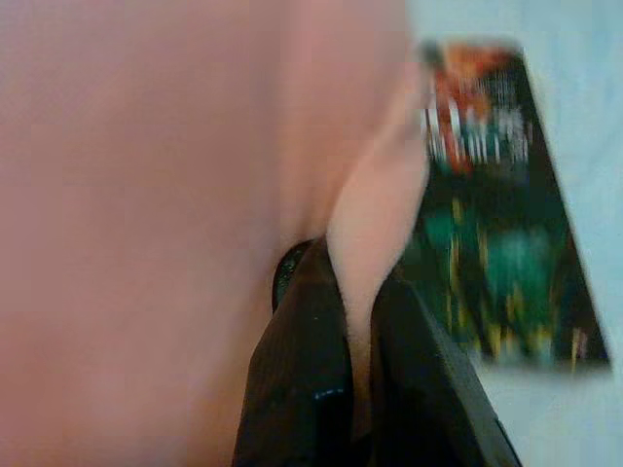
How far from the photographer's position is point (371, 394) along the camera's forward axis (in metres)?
0.07

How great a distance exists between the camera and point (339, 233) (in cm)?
8.1

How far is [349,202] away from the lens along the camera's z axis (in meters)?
0.09

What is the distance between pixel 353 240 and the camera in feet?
0.26

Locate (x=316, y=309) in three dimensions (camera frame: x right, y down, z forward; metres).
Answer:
(0.001, 0.013, 0.065)

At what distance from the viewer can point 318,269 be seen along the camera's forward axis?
0.244 feet

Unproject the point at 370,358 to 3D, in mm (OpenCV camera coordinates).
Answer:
(10, 21, 66)

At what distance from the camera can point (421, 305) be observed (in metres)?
0.07

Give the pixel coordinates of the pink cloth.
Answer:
[146, 195]

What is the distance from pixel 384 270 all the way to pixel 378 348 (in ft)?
0.05

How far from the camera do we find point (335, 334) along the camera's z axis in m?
0.06

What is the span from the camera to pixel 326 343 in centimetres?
6.0
